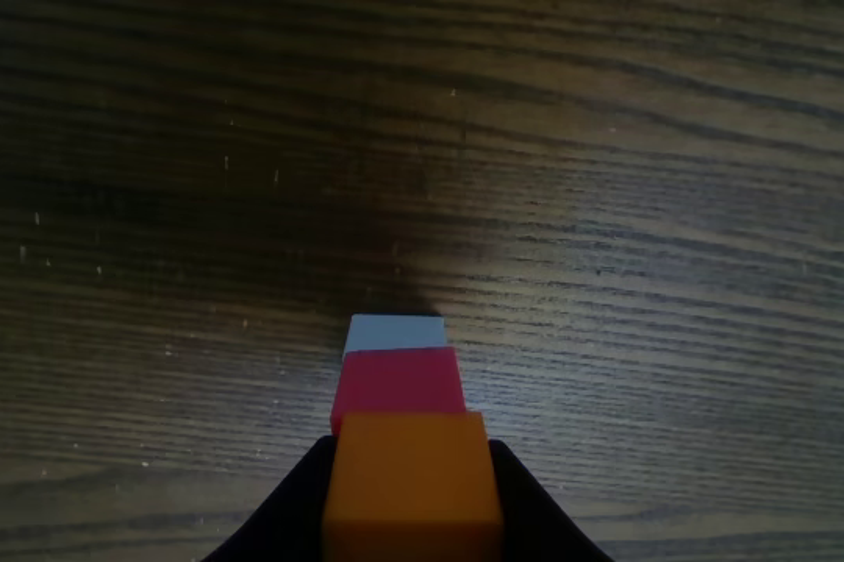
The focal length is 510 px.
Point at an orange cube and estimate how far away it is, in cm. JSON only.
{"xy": [413, 509], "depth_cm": 7.1}
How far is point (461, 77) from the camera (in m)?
0.124
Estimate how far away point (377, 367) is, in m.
0.108
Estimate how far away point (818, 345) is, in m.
0.149
